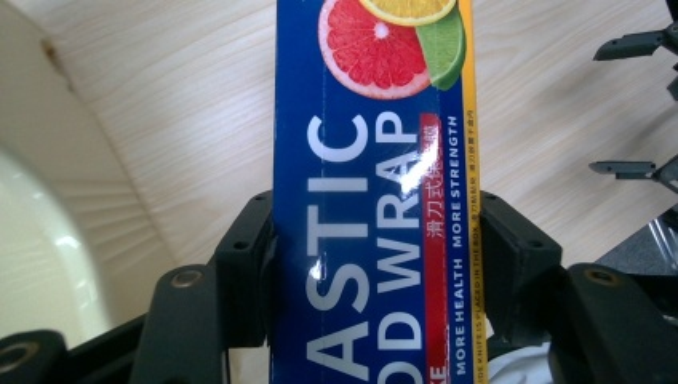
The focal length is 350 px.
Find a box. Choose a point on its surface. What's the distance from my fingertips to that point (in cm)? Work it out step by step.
Where the fingertips would meet: pixel (368, 215), depth ~ 11.4 cm
Box: pixel (371, 200), depth ~ 8.7 cm
Ahead = object depth - fingertip depth = 8.7 - 11.4 = -2.7 cm
Right of the fingertips ~ -0.1 cm
Down from the fingertips ~ -0.5 cm
Straight-line distance = sqrt(ahead**2 + right**2 + down**2) = sqrt((-2.7)**2 + (-0.1)**2 + (-0.5)**2) = 2.7 cm
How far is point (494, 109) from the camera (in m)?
0.334
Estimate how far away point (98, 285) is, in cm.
14.1
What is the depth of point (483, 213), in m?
0.088
